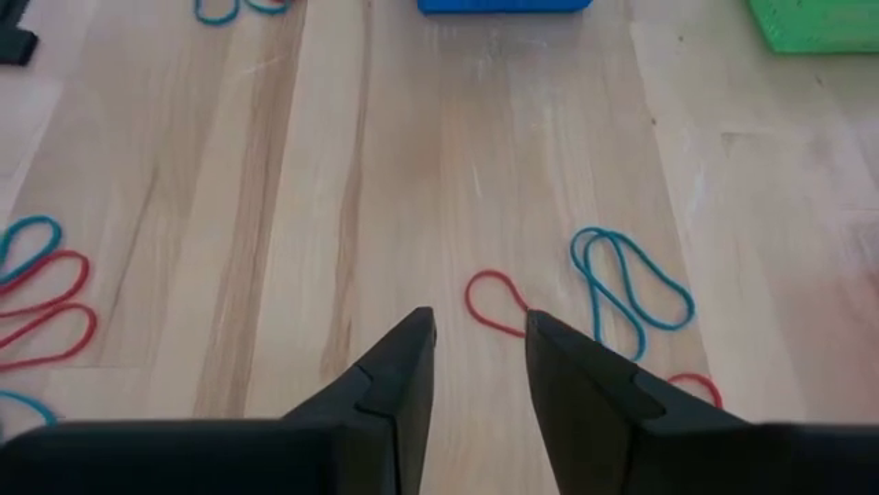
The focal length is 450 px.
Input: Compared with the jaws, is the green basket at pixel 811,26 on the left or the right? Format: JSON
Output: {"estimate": "right"}
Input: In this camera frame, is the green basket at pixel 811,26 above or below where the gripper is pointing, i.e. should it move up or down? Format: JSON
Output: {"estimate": "up"}
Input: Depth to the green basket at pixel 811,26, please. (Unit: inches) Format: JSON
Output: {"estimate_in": 11.7}
